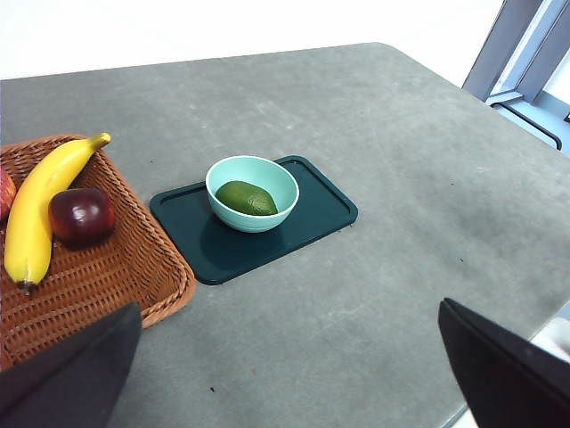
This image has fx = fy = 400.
<question>To slip past the banana at (28, 229) without contact, should the gripper travel along the right or left part of the frame?</question>
<answer>right</answer>
<question>Which side, left or right, should the arm veer to deliberately nudge the red apple at (82, 213)?</question>
<answer>left</answer>
